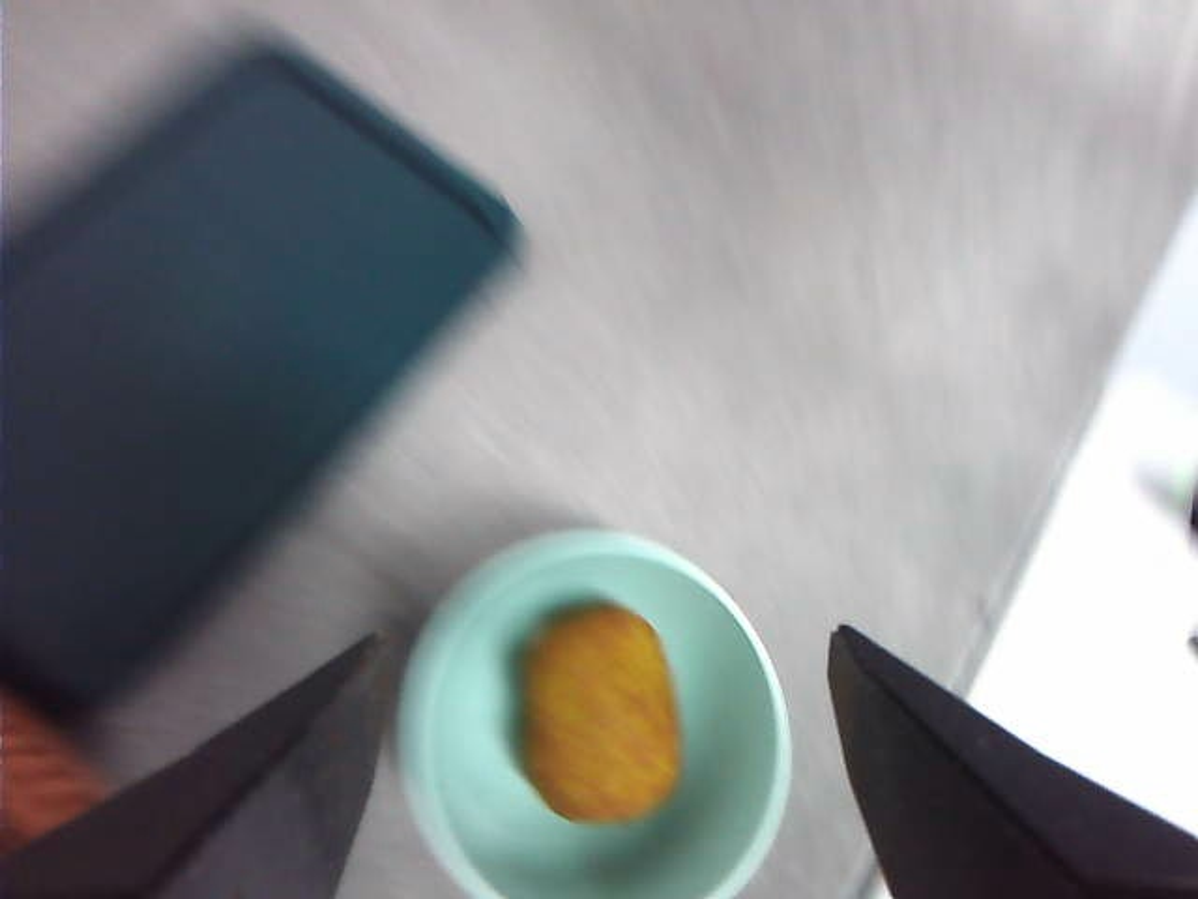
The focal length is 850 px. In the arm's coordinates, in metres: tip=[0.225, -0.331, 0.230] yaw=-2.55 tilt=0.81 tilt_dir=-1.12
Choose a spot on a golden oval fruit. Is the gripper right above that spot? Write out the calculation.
Golden oval fruit: pixel (599, 712)
Spot straight below the gripper: (541, 767)
Offset right in the picture ≈ 0.019 m
Offset up in the picture ≈ 0.016 m
Picture right, in the arm's axes = (cos(yaw), sin(yaw)) = (cos(-2.55), sin(-2.55)) = (-0.830, -0.558)
Picture up, in the arm's axes = (-sin(yaw), cos(yaw)) = (0.558, -0.830)
Move = offset right · picture right + offset up · picture up = 0.019 · (-0.830, -0.558) + 0.016 · (0.558, -0.830) = (-0.007, -0.024) m
Goal = tip + move = (0.225, -0.331) + (-0.007, -0.024) = (0.218, -0.355) m
Distance to move = √((-0.007)² + (-0.024)²) = 0.025 m
Lined up (within 0.02 m)? 0.025 ≥ 0.02, so no
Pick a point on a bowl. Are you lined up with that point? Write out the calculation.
Bowl: pixel (448, 731)
Spot straight below the gripper: (541, 767)
Offset right in the picture ≈ -0.031 m
Offset up in the picture ≈ 0.013 m
Picture right, in the arm's axes = (cos(yaw), sin(yaw)) = (cos(-2.55), sin(-2.55)) = (-0.830, -0.558)
Picture up, in the arm's axes = (-sin(yaw), cos(yaw)) = (0.558, -0.830)
Move = offset right · picture right + offset up · picture up = -0.031 · (-0.830, -0.558) + 0.013 · (0.558, -0.830) = (0.033, 0.007) m
Goal = tip + move = (0.225, -0.331) + (0.033, 0.007) = (0.258, -0.324) m
Distance to move = √(0.033² + 0.007²) = 0.034 m
Lined up (within 0.02 m)? 0.034 ≥ 0.02, so no
